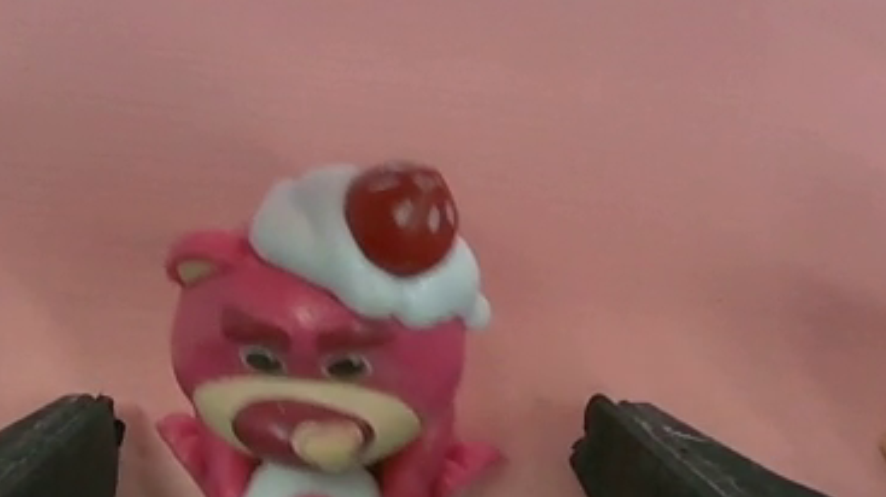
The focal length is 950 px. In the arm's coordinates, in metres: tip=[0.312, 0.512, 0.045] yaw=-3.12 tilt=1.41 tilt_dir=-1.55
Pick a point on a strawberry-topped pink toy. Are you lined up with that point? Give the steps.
Strawberry-topped pink toy: at (324, 322)
Where the gripper would land if it went straight down: (340, 384)
Error right in the image ≈ -0.001 m
Error up in the image ≈ -0.012 m (measured parallel to the ground, though from here the point appears above the landing spot)
Image right, in the arm's axes = (cos(yaw), sin(yaw)) = (cos(-3.12), sin(-3.12)) = (-1.000, -0.022)
Image up, in the arm's axes = (-sin(yaw), cos(yaw)) = (0.022, -1.000)
Move = error right × image right + error up × image up = -0.001 × (-1.000, -0.022) + (-0.012) × (0.022, -1.000) = (0.001, 0.012) m
New position = tip + move = (0.312, 0.512) + (0.001, 0.012) = (0.313, 0.524) m
Distance to move = √(0.001² + 0.012²) = 0.012 m
Lined up (within 0.02 m)? 0.012 < 0.02, so yes
